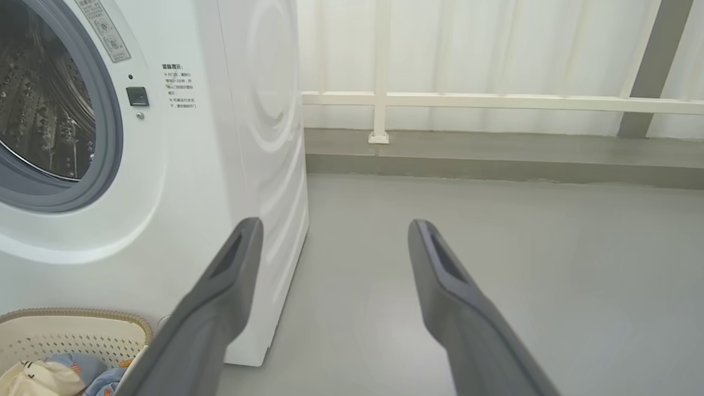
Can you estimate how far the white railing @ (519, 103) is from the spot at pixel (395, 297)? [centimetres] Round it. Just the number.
86
